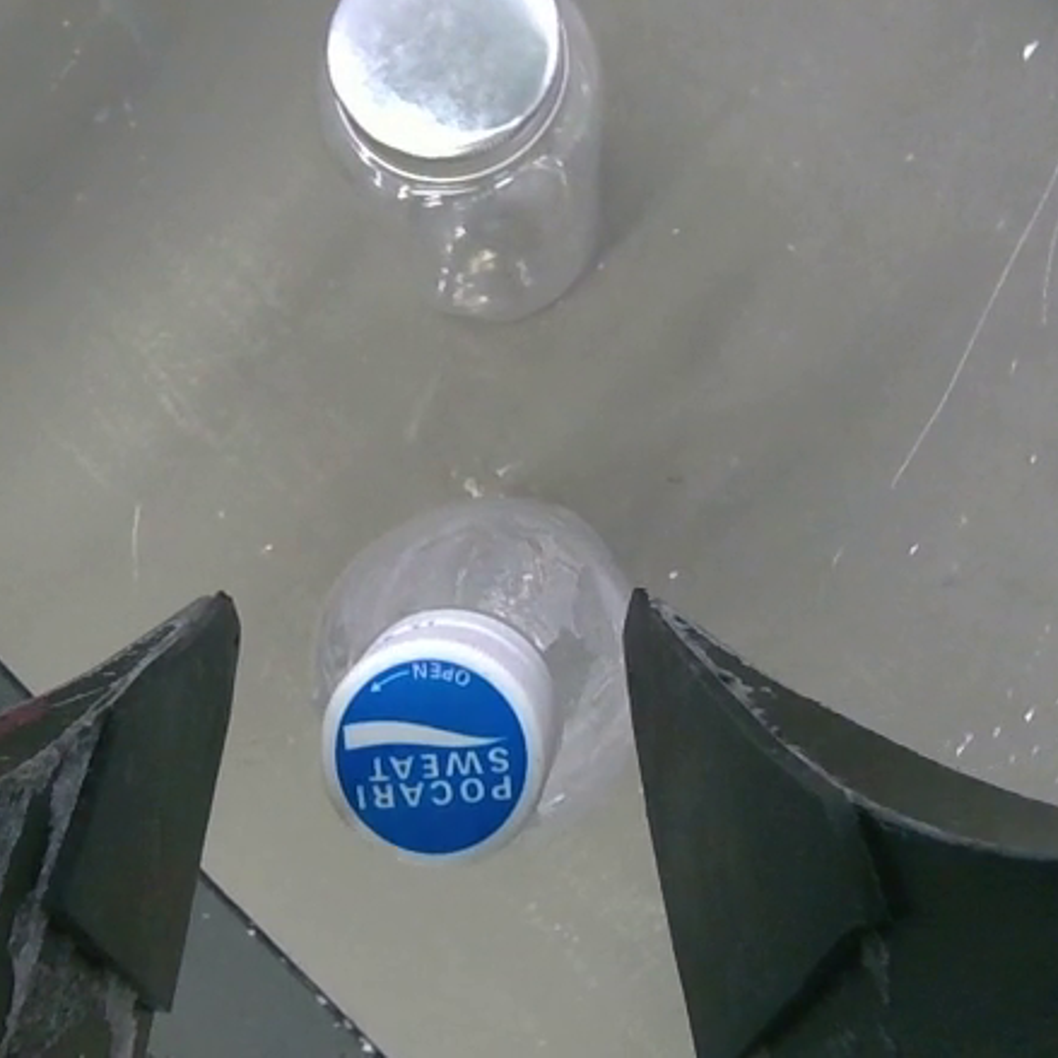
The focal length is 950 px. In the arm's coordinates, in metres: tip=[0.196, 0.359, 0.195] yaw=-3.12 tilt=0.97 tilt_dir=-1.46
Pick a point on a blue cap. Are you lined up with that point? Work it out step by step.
Blue cap: pixel (437, 762)
Going straight down, the gripper lands at: (431, 615)
Error right in the picture ~ 0.006 m
Error up in the picture ~ -0.016 m
Picture right, in the arm's axes = (cos(yaw), sin(yaw)) = (cos(-3.12), sin(-3.12)) = (-1.000, -0.022)
Picture up, in the arm's axes = (-sin(yaw), cos(yaw)) = (0.022, -1.000)
Move = error right * picture right + error up * picture up = 0.006 * (-1.000, -0.022) + (-0.016) * (0.022, -1.000) = (-0.006, 0.016) m
Target = tip + move = (0.196, 0.359) + (-0.006, 0.016) = (0.190, 0.375) m
Length of the move = sqrt((-0.006)**2 + 0.016**2) = 0.017 m
Lined up (within 0.02 m)? 0.017 < 0.02, so yes
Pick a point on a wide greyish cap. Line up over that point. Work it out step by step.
Wide greyish cap: pixel (442, 39)
Going straight down, the gripper lands at: (431, 615)
Error right in the picture ~ -0.005 m
Error up in the picture ~ 0.122 m
Picture right, in the arm's axes = (cos(yaw), sin(yaw)) = (cos(-3.12), sin(-3.12)) = (-1.000, -0.022)
Picture up, in the arm's axes = (-sin(yaw), cos(yaw)) = (0.022, -1.000)
Move = error right * picture right + error up * picture up = -0.005 * (-1.000, -0.022) + 0.122 * (0.022, -1.000) = (0.008, -0.122) m
Target = tip + move = (0.196, 0.359) + (0.008, -0.122) = (0.204, 0.237) m
Length of the move = sqrt(0.008**2 + (-0.122)**2) = 0.122 m
Lined up before the move (within 0.02 m)? 0.122 >= 0.02, so no
